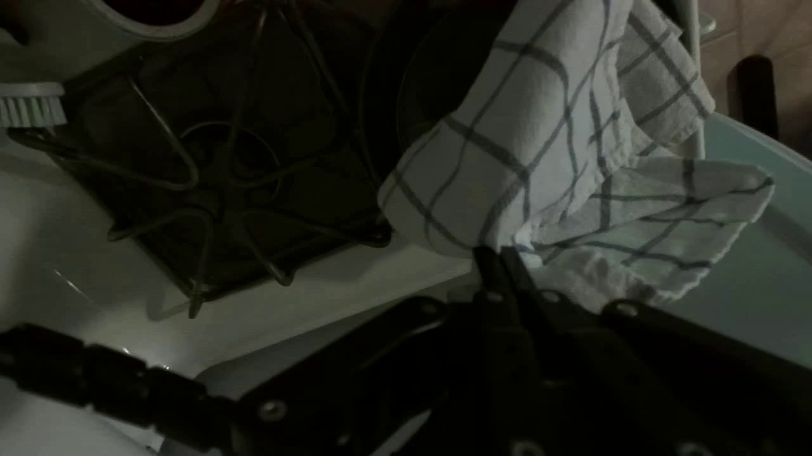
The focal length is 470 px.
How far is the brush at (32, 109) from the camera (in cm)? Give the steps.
Actual size ≈ 3.0 cm
Opposite edges: (32, 82), (33, 127)
Size in pixels = √((33 - 32)² + (127 - 82)²) = 45 px
Distance = focal length × actual size / size in pixels = 470 × 3.0 / 45 = 31.3 cm
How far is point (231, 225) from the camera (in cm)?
40.5
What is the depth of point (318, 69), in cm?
34.4
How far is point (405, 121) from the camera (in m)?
0.312
